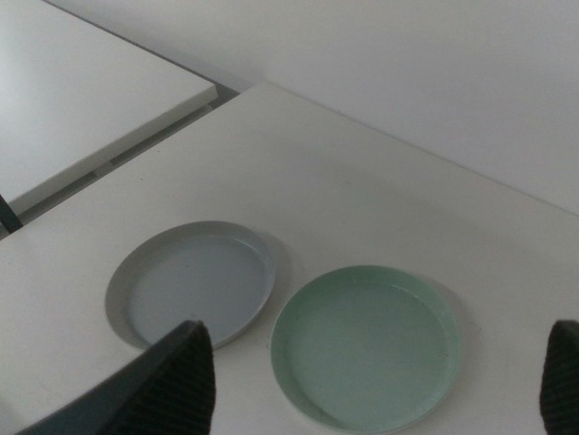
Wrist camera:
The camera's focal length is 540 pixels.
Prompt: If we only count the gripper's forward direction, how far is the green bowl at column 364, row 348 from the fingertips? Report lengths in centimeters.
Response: 36.6

